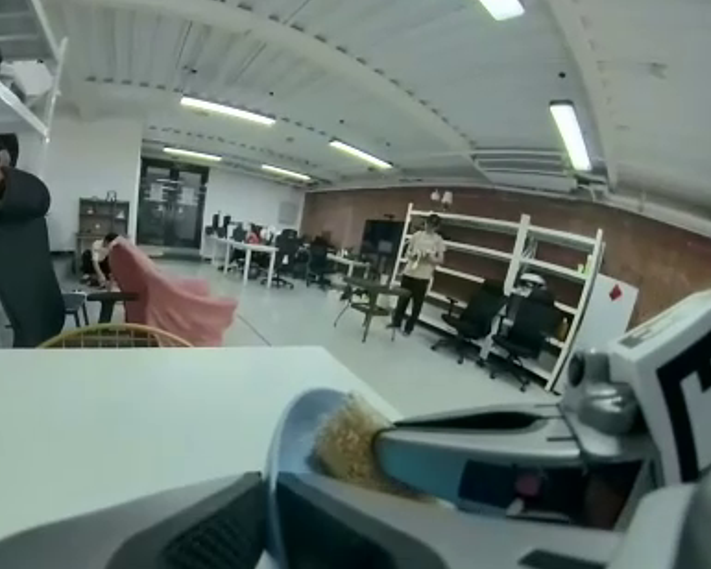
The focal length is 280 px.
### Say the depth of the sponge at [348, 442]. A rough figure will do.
15 cm

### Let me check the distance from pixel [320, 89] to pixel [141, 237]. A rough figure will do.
423 cm

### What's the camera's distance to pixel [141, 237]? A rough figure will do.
454 cm

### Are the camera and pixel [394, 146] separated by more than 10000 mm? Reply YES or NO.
NO

